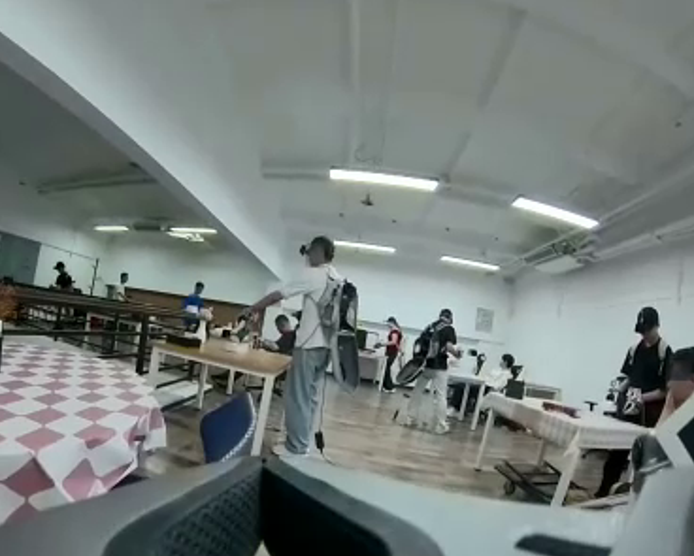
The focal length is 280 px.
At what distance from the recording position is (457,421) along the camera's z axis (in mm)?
4311

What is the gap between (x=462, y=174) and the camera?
172.37 inches

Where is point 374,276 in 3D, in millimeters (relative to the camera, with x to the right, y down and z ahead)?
(589, -45, 6308)

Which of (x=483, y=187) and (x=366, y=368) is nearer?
(x=483, y=187)

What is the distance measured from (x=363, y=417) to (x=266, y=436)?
1.710 m

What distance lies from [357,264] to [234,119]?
3881mm

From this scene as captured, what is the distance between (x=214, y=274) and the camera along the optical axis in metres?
5.404

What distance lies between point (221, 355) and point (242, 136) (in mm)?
3019

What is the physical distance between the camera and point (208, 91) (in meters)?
2.470

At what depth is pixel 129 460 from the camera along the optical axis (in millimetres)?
399

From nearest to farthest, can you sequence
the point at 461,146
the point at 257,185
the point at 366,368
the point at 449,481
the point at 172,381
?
the point at 449,481
the point at 172,381
the point at 461,146
the point at 257,185
the point at 366,368

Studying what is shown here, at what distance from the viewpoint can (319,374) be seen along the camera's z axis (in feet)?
7.148

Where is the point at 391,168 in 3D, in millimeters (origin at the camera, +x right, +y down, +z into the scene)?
(715, -1674, 4461)

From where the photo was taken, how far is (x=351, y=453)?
2295mm

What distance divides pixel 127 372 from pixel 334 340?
1.524 metres

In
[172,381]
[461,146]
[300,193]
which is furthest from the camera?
[300,193]

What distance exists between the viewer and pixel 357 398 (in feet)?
15.384

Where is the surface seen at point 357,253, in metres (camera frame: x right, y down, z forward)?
(0.230, -0.536, 6.381)

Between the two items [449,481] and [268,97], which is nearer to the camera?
[449,481]

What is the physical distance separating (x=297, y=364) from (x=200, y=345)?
2.571 feet

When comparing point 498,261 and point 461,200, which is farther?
point 498,261

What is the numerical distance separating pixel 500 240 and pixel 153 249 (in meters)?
7.376

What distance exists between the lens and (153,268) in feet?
16.653
